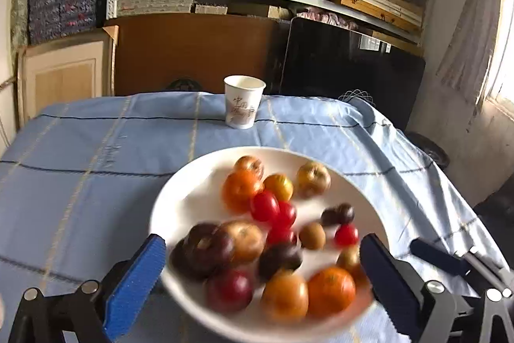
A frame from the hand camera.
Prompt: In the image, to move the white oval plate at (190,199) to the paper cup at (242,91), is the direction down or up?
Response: Up.

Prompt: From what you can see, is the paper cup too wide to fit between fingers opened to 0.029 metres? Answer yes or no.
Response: Yes.

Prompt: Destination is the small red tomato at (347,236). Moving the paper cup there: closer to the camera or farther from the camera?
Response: Closer.

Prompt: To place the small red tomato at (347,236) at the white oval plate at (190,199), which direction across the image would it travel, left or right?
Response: Left.

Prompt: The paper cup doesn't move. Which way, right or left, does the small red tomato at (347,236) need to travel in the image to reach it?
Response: Left.

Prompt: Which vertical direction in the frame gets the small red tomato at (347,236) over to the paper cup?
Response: Up.

